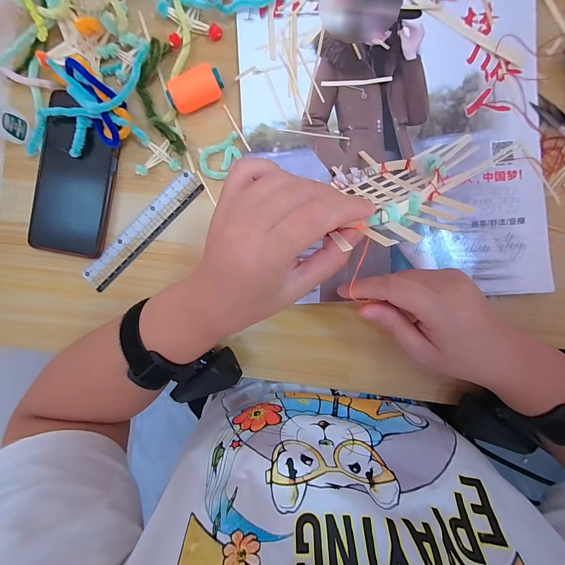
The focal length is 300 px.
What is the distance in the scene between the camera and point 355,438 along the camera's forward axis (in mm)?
243

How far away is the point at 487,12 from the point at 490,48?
3.6 cm

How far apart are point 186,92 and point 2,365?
0.521 m

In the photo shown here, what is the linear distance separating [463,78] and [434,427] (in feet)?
1.087

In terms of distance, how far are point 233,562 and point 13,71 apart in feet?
1.553

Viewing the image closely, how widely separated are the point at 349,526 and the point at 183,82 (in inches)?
14.87

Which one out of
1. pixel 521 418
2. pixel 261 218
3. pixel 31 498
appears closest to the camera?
pixel 261 218

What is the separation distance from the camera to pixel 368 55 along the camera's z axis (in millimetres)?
295

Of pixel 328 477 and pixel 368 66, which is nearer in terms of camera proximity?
pixel 328 477

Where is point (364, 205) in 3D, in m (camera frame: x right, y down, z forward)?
(0.047, -0.044, 0.171)

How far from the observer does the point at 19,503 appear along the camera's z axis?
19.2 cm

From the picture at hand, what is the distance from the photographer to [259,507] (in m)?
0.195

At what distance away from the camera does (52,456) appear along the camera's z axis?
0.704 ft

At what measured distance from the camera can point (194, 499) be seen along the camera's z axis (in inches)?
8.20

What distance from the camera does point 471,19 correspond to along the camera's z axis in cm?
28.7

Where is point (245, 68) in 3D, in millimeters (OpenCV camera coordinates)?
(-37, -216, 301)

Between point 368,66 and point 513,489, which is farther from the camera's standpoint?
point 368,66

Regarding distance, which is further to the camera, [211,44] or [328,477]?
[211,44]

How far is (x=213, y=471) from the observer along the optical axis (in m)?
0.224

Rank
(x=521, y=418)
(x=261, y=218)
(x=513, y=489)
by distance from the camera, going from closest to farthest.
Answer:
(x=261, y=218), (x=513, y=489), (x=521, y=418)

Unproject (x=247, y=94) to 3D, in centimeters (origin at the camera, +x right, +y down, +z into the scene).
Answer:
(-3.5, -19.1, 30.2)

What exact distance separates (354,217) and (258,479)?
189 mm

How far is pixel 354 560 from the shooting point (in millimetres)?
175
